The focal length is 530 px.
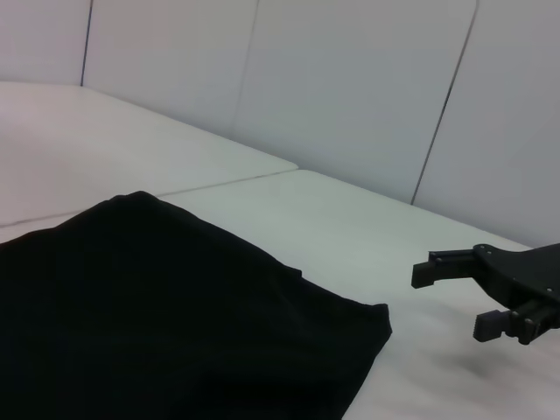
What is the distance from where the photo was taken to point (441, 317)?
0.47m

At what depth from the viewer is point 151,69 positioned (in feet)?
3.37

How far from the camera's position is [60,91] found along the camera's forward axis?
102.0cm

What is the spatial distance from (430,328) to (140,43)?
81.2cm

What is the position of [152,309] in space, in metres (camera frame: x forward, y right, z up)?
(0.365, -0.083, -0.066)

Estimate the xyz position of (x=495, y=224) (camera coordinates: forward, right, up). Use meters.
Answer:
(0.794, 0.327, -0.017)

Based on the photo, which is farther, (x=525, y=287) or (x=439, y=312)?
(x=439, y=312)

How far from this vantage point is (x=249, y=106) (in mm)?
947

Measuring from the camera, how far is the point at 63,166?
61.9cm

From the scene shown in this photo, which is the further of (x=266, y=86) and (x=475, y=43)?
(x=266, y=86)

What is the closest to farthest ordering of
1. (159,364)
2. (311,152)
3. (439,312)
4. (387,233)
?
(159,364), (439,312), (387,233), (311,152)

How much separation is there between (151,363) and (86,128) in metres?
0.58

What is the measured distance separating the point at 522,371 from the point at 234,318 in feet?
0.75

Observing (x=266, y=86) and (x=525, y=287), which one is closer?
(x=525, y=287)

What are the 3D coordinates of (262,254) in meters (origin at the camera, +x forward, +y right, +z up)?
(0.460, -0.010, -0.036)

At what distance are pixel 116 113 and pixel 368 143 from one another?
44.9 cm

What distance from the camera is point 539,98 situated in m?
0.73

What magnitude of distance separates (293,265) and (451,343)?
0.15 metres

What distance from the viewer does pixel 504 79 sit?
74.8 cm

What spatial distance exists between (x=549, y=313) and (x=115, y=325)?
0.919 ft

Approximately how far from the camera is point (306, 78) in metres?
0.89

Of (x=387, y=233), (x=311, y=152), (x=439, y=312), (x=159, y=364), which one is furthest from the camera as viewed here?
(x=311, y=152)

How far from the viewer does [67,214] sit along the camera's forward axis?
0.50 meters
